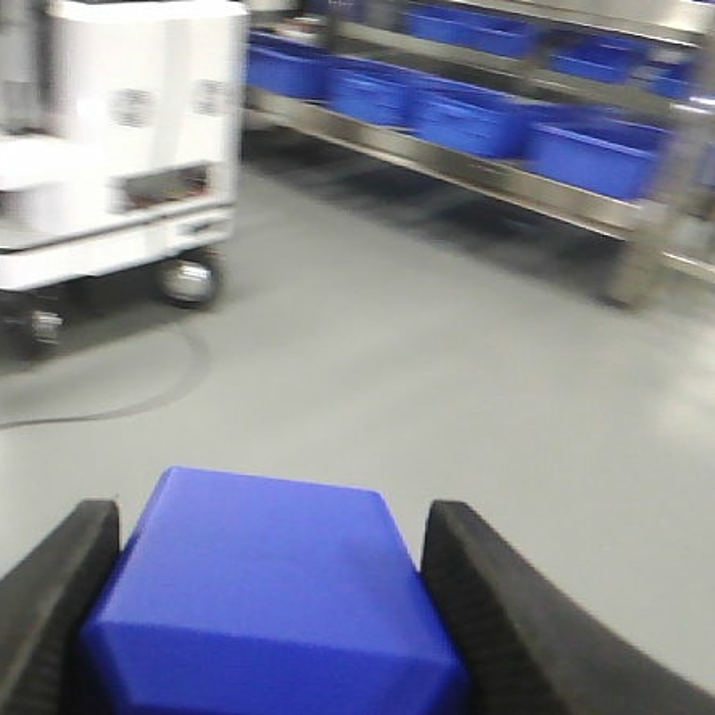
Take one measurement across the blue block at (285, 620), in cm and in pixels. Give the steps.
Real size ≈ 4.5 cm
Edge pixels: (87, 620), (438, 620)
Size in pixels = 438 − 87 = 351 px
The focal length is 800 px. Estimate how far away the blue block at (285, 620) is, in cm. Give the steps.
Distance = focal length × real size / size in pixels = 800 × 4.5 / 351 = 10.3 cm
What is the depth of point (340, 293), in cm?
253.6
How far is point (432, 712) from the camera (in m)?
0.089
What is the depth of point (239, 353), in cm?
216.4
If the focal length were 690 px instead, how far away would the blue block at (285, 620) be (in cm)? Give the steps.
Distance = focal length × real size / size in pixels = 690 × 4.5 / 351 = 8.8 cm
